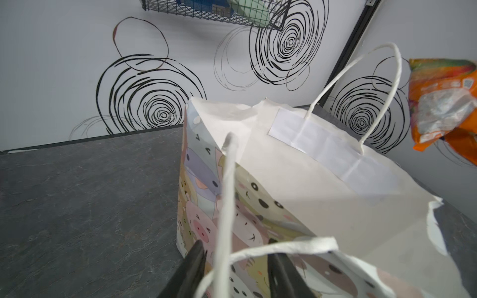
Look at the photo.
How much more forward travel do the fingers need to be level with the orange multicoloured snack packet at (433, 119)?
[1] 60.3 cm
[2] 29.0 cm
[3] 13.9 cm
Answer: [3]
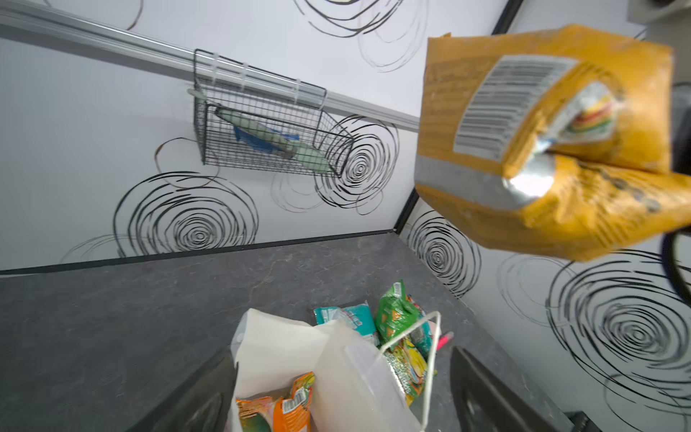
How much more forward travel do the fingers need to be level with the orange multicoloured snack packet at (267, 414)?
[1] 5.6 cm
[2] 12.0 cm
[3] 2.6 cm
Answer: [2]
